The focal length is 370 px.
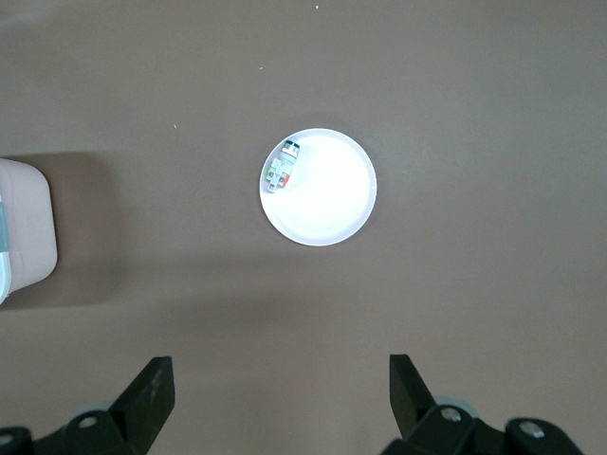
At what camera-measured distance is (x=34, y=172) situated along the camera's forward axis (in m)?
0.574

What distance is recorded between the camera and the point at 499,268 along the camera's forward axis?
1.960 ft

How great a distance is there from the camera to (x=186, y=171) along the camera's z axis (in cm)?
60.0

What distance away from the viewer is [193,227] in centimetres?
60.7

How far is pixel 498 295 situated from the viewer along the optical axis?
60.1 cm

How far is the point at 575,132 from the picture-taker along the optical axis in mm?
576

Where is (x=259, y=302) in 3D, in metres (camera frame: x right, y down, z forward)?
(-0.078, 0.124, 0.614)

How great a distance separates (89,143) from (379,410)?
66.2 centimetres

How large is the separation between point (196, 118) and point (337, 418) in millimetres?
555

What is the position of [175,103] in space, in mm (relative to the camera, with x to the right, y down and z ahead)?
(-210, -203, 592)

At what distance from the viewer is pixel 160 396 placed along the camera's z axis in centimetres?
13.6

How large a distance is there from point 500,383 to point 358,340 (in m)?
0.249

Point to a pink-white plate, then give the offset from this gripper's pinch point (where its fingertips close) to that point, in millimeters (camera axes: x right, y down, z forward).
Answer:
[332, 203], offset (54, -101, 432)

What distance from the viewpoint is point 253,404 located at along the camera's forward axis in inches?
24.75

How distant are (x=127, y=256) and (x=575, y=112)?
762 millimetres
